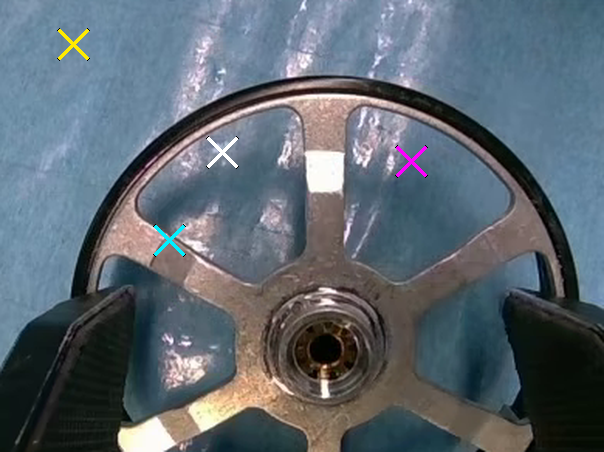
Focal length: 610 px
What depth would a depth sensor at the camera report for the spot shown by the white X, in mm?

128

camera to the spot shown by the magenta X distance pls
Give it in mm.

129

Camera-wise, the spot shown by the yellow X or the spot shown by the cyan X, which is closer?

spot shown by the cyan X

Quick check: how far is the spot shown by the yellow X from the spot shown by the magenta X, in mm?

75

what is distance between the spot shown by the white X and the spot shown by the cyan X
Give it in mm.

36

